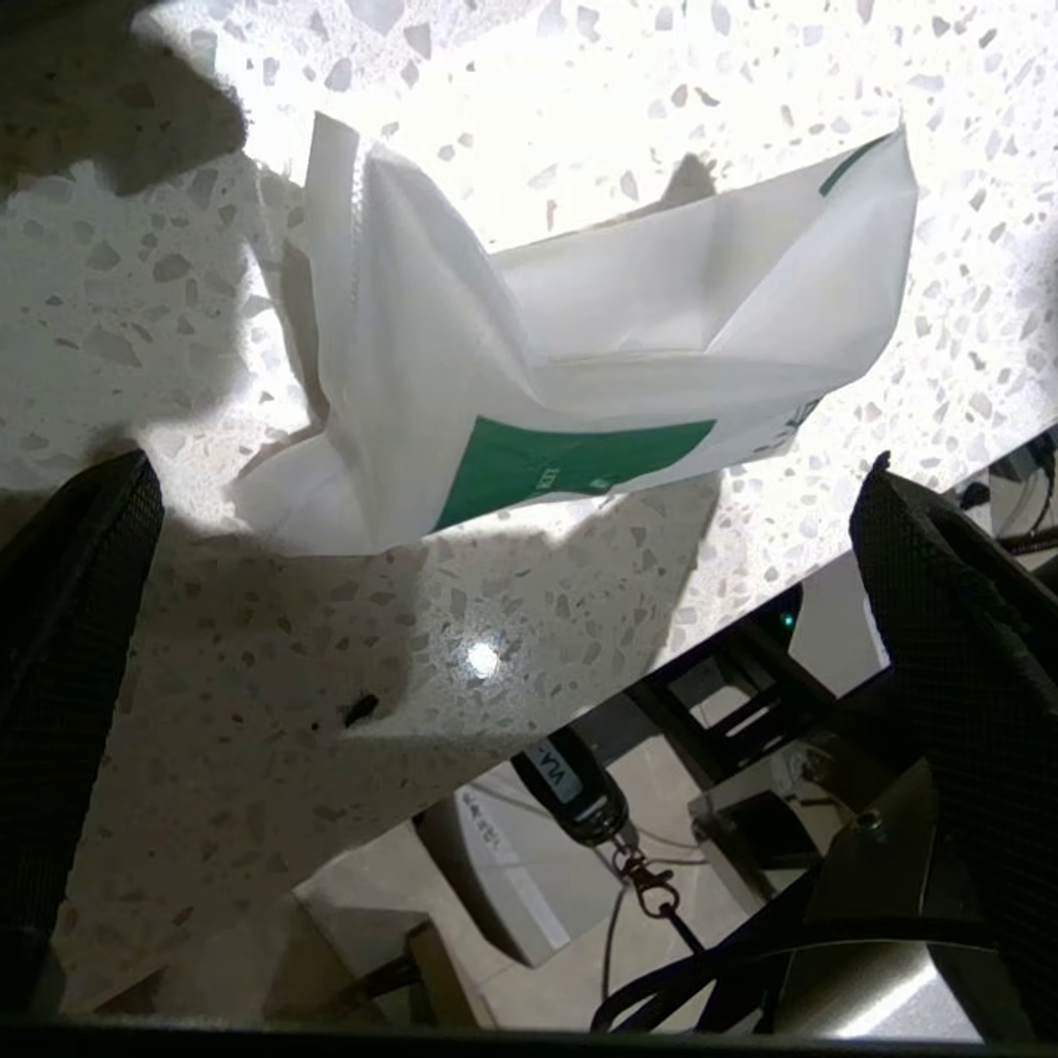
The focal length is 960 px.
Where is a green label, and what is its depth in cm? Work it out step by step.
Location: (523, 465)
Endpoints: (455, 474), (711, 420)
Size in pixels = √((711 - 455)² + (474 - 420)²) = 262 px
Real size ≈ 2.9 cm
Distance from the camera = focal length · real size / size in pixels = 960 · 2.9 / 262 = 10.6 cm
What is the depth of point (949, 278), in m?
0.16
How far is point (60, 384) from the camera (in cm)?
12.4
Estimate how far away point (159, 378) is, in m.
0.13
